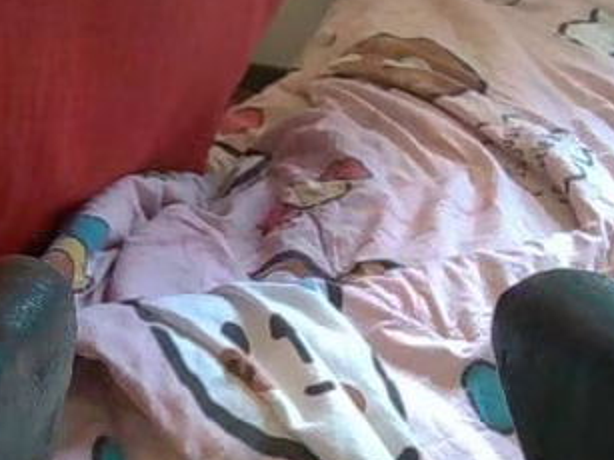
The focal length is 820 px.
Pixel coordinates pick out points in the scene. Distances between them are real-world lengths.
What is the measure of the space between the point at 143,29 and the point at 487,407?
11.77 inches

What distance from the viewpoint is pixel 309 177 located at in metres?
0.75

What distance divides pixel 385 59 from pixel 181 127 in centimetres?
38.5

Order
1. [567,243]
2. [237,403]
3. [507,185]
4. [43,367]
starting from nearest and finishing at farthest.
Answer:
[43,367], [237,403], [567,243], [507,185]

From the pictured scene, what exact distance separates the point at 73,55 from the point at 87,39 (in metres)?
0.01

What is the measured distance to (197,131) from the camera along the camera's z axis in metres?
0.71

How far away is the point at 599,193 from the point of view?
712 mm

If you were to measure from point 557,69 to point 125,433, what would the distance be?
0.77 meters

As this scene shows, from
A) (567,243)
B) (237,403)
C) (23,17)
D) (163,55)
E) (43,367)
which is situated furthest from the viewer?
(567,243)

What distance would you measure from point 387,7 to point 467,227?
1.764 ft

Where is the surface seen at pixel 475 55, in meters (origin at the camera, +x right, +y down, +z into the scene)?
(0.195, -0.206, 0.982)

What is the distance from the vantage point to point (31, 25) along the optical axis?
1.079 ft

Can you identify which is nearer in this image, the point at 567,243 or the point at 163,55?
the point at 163,55

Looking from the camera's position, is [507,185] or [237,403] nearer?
[237,403]

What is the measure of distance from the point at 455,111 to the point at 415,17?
0.917 ft

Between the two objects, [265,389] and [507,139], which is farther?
[507,139]

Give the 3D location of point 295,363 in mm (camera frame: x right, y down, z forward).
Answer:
(-7, 67, 406)

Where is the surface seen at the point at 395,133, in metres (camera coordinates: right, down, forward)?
(0.083, -0.095, 0.805)

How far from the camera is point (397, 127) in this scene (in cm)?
81.4

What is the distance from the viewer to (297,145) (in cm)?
80.9

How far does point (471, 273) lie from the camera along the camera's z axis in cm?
58.3

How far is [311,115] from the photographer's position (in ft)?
2.72

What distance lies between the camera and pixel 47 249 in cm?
54.5
